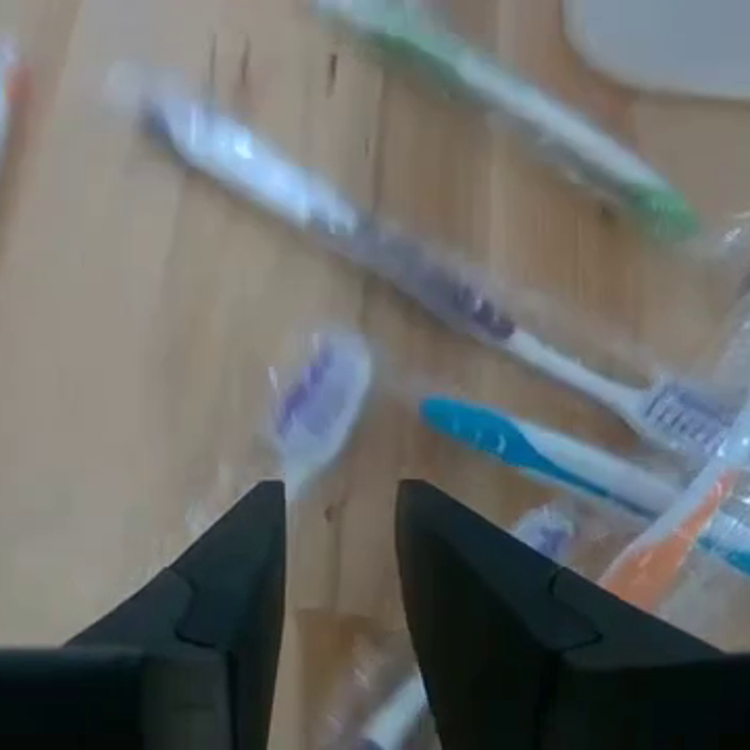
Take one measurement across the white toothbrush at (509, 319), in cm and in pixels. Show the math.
True span ≈ 18.3 cm
Opposite edges: (137, 105), (719, 440)
Apparent span = √((719 - 137)² + (440 - 105)²) = 672 px
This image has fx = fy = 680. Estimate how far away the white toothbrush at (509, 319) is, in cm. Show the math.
Depth = focal length × true span / apparent span = 680 × 18.3 / 672 = 18.5 cm
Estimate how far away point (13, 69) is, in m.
0.200
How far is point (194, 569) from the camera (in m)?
0.073
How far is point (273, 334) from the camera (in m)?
0.177
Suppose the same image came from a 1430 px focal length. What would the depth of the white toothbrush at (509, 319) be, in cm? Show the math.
Depth = focal length × true span / apparent span = 1430 × 18.3 / 672 = 38.9 cm
